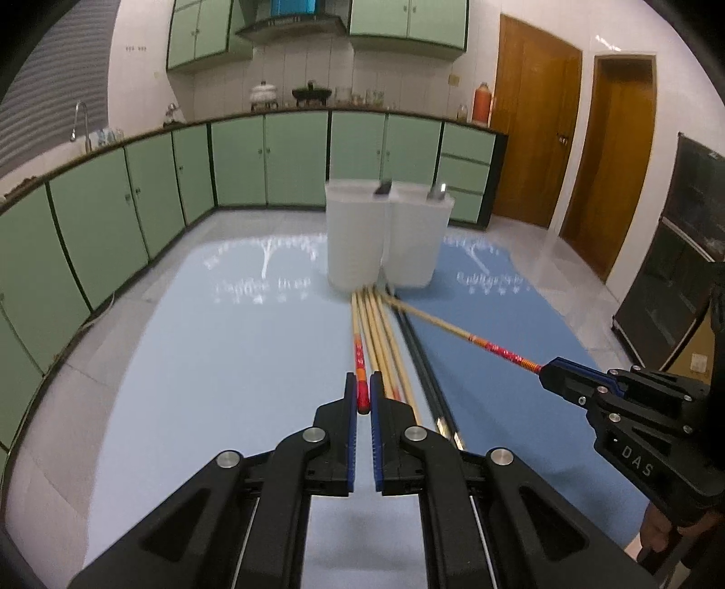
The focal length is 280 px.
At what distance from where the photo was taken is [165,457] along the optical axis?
163mm

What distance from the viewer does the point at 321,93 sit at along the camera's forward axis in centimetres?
156.3

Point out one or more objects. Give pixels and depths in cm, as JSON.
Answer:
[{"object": "blue tablecloth", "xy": [226, 371], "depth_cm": 24.2}, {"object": "counter", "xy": [190, 390], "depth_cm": 21.9}]

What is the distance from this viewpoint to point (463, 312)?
13.29 inches

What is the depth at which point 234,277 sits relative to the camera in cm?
36.1

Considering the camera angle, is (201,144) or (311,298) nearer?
(311,298)

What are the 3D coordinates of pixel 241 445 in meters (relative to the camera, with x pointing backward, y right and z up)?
(-0.188, -0.097, -0.110)

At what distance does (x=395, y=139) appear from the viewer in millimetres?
1562

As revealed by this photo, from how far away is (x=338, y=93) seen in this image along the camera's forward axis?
1.474m

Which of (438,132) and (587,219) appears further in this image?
(587,219)

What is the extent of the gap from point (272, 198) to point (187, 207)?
64.9 centimetres

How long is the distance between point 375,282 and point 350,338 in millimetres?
107

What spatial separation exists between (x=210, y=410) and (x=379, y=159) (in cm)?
183.1

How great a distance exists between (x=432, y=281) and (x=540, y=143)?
2539 mm

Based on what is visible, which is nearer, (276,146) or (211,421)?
(211,421)

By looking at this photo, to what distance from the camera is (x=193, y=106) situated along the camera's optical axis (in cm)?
175.3

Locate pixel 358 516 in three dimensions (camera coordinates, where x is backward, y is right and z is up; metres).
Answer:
(-0.154, -0.003, -0.146)

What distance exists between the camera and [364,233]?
308 mm
